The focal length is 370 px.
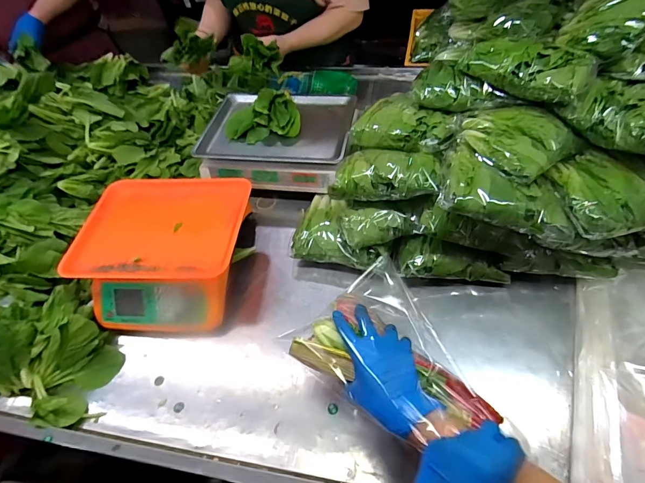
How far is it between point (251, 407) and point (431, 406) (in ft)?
1.063

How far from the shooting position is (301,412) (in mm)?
586

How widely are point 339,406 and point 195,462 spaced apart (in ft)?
0.725

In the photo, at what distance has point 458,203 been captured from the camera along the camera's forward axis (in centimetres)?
53.5

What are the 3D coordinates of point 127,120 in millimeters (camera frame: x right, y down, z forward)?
(-479, -301, 962)

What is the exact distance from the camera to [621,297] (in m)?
0.591

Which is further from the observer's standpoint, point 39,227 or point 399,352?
point 39,227

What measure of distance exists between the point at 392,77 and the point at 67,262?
0.967 meters

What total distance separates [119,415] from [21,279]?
0.369 meters

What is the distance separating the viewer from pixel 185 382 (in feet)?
2.139

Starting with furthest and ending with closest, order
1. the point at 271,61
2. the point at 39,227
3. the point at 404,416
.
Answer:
the point at 271,61
the point at 39,227
the point at 404,416

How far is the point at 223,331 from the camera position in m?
0.702

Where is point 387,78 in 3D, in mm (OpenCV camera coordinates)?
(207, -508, 1124)

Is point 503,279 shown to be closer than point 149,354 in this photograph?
Yes

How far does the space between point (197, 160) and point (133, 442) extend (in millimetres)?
601

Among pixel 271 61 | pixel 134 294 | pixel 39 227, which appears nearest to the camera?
pixel 134 294

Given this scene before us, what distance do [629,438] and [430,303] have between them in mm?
343

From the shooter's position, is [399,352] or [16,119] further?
[16,119]

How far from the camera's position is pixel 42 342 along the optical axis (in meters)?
0.683

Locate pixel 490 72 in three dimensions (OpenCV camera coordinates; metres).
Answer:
(0.284, -0.284, 0.587)

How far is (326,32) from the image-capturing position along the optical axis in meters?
1.040

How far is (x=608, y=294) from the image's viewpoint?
1.977 feet

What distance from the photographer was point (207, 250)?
0.669 metres
